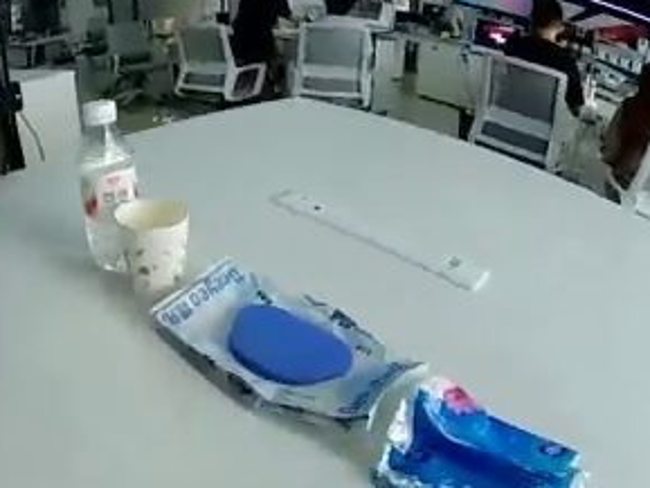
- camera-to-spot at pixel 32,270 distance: 45.3 cm
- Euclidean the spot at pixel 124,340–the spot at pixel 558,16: 283.3 cm
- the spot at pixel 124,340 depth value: 37.5 cm
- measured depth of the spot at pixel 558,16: 226.3 cm
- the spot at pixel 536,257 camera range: 60.7 cm
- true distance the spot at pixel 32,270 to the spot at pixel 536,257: 63.1 cm
